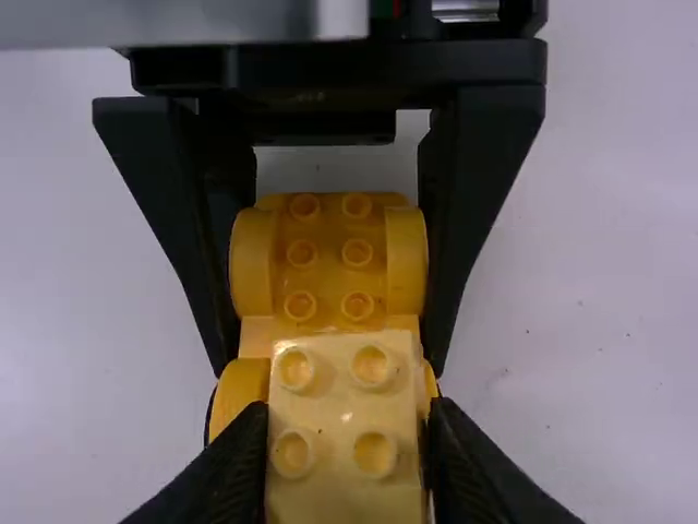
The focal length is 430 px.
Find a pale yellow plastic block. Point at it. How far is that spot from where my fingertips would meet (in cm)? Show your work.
Where the fingertips would meet: at (353, 424), depth ~ 9.5 cm
Pale yellow plastic block: at (347, 393), depth ~ 8.8 cm
Ahead = object depth - fingertip depth = 8.8 - 9.5 = -0.7 cm
Right of the fingertips ~ -0.1 cm
Down from the fingertips ~ -0.9 cm
Straight-line distance = sqrt(ahead**2 + right**2 + down**2) = sqrt((-0.7)**2 + (-0.1)**2 + (-0.9)**2) = 1.1 cm
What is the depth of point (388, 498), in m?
0.082
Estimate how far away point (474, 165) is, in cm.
9.4
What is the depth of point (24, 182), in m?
0.171
